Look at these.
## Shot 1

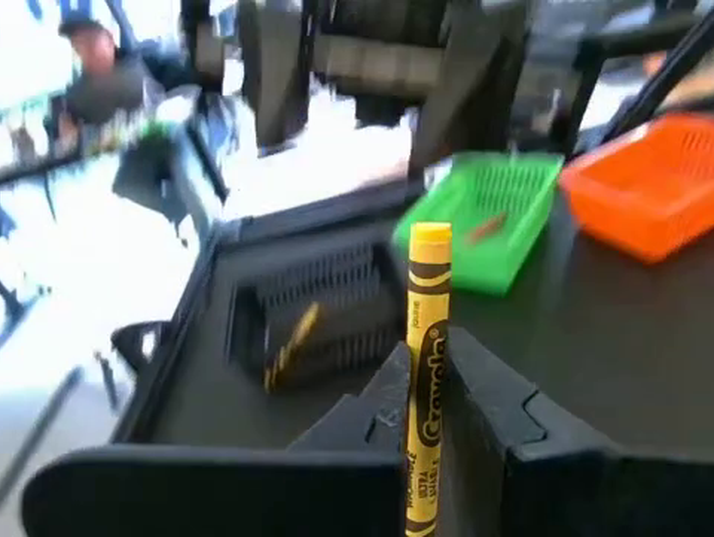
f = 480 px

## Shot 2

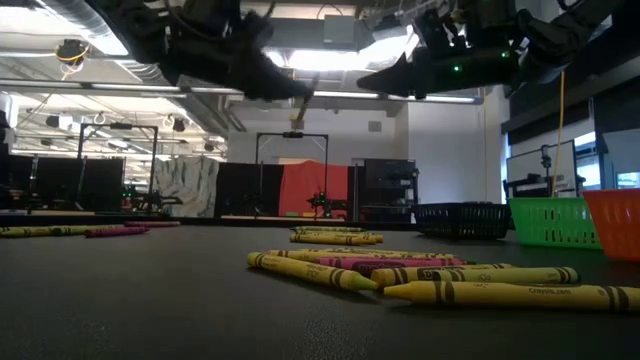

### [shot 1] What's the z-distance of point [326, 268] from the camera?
approximately 45.9 centimeters

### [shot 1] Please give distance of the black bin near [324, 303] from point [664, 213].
approximately 29.6 centimeters

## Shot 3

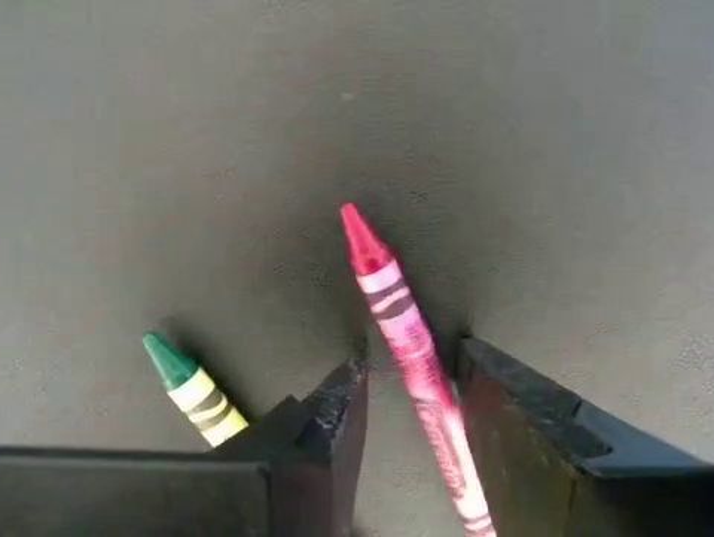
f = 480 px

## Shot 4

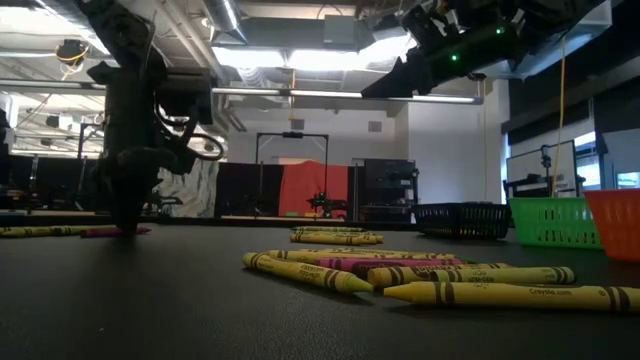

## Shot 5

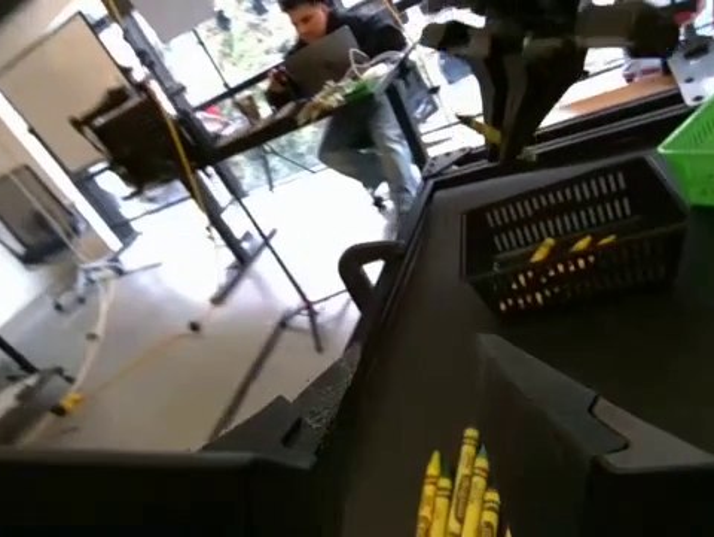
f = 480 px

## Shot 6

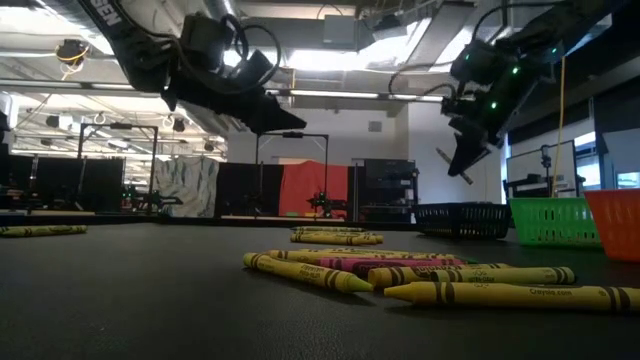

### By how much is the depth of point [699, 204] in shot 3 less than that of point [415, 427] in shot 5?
23.4 centimeters

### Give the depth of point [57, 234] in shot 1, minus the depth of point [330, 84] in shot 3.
309.5 centimeters

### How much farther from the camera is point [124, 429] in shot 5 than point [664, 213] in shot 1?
176.9 centimeters

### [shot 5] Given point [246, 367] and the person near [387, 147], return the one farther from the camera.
the person near [387, 147]

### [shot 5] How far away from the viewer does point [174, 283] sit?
approximately 321.0 centimeters

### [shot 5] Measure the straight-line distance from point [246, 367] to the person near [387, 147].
approximately 125.0 centimeters

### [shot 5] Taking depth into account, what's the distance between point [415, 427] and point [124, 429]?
approximately 218.1 centimeters

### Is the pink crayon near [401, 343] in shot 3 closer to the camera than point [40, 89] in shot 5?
yes

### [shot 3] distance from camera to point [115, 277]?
approximately 9.9 centimeters

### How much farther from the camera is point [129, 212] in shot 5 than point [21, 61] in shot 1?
101.5 centimeters

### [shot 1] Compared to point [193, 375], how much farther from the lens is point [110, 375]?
approximately 144.6 centimeters

